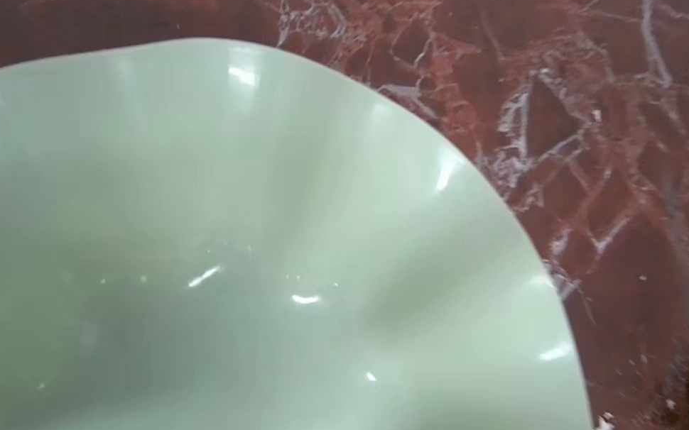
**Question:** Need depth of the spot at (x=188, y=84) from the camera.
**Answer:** 14.1 cm or so.

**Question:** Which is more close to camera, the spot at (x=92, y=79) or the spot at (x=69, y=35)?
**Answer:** The spot at (x=92, y=79) sits closer.

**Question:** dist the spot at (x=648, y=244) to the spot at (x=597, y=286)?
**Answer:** roughly 5.0 cm

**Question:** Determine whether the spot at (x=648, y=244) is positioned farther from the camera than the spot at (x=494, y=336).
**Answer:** yes

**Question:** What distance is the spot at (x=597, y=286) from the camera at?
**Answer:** Roughly 25.4 cm from the viewpoint.

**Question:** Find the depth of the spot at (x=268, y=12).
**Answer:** Approximately 22.8 cm.

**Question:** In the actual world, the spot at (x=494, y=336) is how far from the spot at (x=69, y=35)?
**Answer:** It comes to 19.1 cm.

